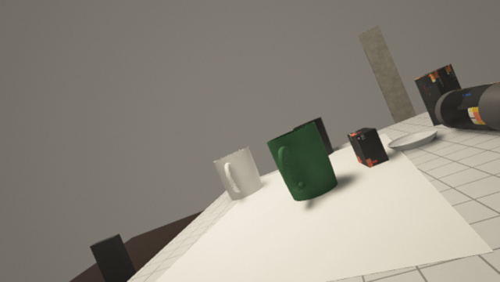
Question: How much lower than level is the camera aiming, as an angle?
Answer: 0°

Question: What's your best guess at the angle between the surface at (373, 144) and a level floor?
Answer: 90°

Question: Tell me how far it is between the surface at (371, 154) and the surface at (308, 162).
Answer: 113 mm

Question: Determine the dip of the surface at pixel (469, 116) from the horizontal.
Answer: 90°

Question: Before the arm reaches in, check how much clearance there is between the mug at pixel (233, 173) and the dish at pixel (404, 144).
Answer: 286 mm

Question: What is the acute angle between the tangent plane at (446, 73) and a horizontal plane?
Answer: 90°

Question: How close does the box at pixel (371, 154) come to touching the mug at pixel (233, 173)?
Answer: 232 mm

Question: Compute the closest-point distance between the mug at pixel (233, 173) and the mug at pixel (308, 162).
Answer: 152 mm

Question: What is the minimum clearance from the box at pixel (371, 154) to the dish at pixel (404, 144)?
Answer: 17 mm

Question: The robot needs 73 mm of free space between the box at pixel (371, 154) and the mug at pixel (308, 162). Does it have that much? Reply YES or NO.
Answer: NO

